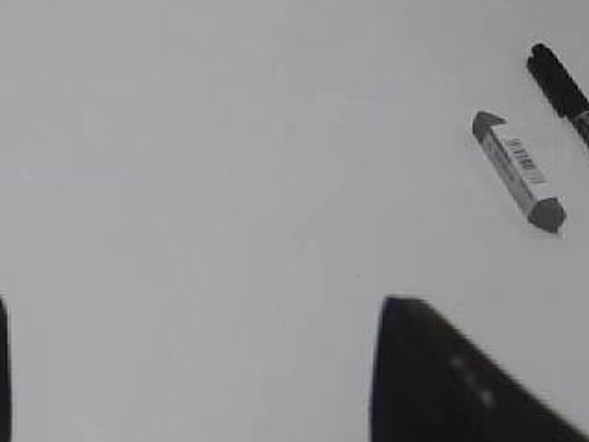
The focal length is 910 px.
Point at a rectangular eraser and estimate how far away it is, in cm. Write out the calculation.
Pixel: (519, 171)
Edge pixels: (480, 111), (557, 231)
Apparent size = sqrt((557 - 480)**2 + (231 - 111)**2) = 143 px
Actual size ~ 6.6 cm
Depth = focal length * actual size / apparent size = 910 * 6.6 / 143 = 42.0 cm
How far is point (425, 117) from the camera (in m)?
0.457
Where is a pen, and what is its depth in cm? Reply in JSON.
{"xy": [560, 87], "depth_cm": 46.2}
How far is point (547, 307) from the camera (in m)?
0.389
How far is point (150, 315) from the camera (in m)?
0.383
